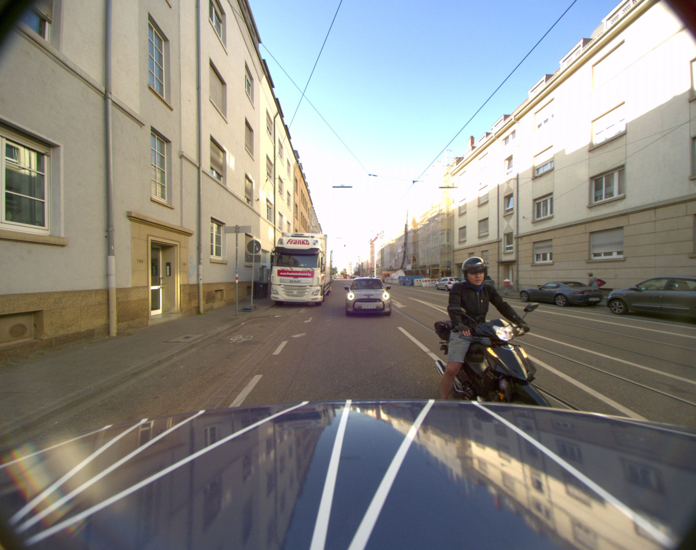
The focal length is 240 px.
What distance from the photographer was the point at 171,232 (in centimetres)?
751

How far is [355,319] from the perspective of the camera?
9100mm

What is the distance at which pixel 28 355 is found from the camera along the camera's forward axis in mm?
4125

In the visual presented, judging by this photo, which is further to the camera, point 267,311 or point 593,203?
point 593,203

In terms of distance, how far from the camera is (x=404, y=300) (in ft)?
50.6

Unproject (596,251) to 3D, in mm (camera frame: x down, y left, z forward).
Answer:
(-1495, -14333, 14152)

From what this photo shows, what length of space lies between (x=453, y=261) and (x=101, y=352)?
32.2 metres

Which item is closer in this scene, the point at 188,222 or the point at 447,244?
the point at 188,222

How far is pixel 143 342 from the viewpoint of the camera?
576cm

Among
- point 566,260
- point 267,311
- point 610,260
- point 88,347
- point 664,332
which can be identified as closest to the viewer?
point 88,347

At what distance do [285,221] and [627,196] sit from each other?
2363 cm

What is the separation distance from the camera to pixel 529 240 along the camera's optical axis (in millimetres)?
18931

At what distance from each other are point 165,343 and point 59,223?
301cm

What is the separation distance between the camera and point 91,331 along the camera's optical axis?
5.17m

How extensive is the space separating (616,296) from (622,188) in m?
7.68

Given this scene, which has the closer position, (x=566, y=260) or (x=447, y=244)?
(x=566, y=260)

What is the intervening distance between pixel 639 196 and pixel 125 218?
2073 cm

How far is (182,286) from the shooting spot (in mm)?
8215

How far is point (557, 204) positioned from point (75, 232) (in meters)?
23.0

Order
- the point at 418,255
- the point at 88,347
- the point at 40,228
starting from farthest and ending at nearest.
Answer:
the point at 418,255 → the point at 88,347 → the point at 40,228

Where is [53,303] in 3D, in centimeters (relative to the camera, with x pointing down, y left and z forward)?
(46, 542, 447)

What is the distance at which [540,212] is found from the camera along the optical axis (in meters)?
19.2

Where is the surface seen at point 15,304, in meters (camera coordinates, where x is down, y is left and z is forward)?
(0.43, 5.42, 3.97)
